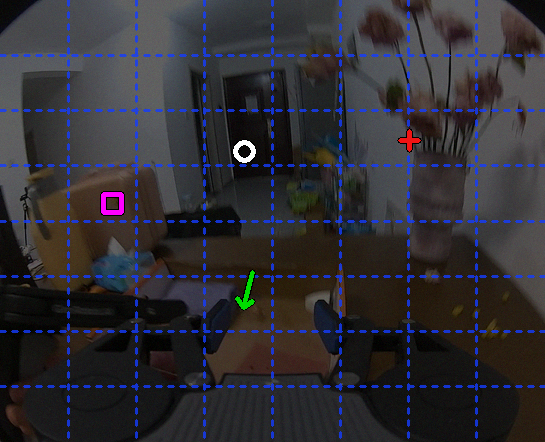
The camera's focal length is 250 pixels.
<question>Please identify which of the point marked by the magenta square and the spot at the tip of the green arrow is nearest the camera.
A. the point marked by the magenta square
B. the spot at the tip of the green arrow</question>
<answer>B</answer>
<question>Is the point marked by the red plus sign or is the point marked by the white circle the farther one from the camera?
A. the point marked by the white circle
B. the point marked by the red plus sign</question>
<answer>A</answer>
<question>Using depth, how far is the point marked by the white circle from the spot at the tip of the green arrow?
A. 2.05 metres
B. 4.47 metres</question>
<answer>B</answer>
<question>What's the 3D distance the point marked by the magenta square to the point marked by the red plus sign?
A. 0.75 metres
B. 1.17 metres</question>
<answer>B</answer>
